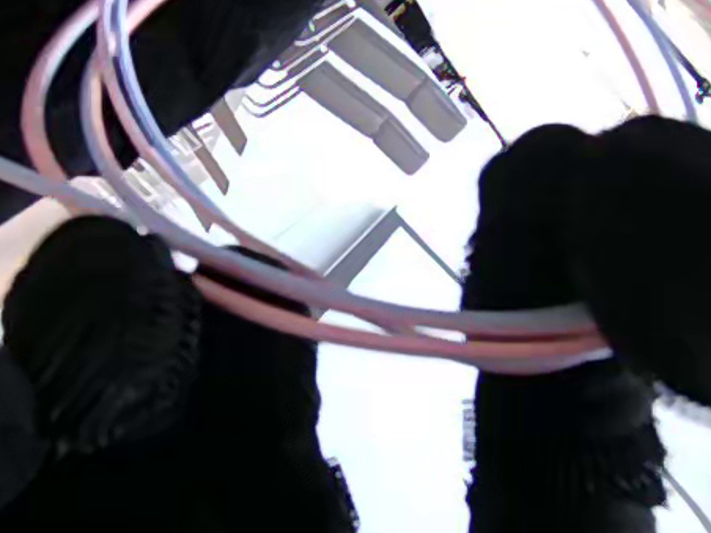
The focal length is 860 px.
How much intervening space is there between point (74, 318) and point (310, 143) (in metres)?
1.010

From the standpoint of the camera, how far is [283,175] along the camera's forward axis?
995mm

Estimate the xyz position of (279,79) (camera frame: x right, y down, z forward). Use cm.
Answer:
(-10.0, -24.4, 111.0)

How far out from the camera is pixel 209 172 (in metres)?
0.894

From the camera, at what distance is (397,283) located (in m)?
1.035

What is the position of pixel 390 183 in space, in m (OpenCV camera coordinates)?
(0.047, -0.113, 1.163)

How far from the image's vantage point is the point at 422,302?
1.055m

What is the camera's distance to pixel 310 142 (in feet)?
3.540

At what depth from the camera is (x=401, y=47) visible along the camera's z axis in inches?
49.74

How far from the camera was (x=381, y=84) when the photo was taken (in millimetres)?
1215

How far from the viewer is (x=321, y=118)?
3.706ft

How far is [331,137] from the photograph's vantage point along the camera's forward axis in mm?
1116

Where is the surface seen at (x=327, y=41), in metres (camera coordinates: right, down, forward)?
(-0.039, -0.312, 1.182)
